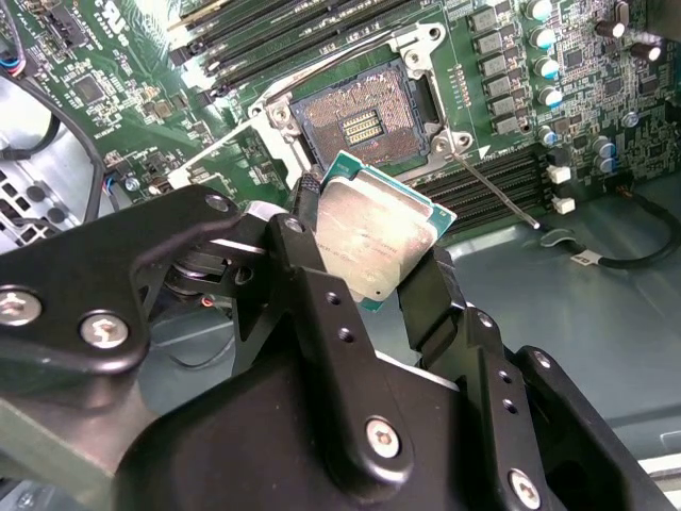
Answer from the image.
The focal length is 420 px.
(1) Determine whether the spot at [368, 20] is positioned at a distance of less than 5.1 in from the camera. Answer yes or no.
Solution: No
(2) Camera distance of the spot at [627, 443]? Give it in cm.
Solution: 15.2 cm
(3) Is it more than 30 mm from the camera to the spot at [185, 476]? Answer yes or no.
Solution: Yes
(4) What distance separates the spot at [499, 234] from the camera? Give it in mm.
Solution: 256 mm
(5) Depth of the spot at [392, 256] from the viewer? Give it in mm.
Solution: 148 mm
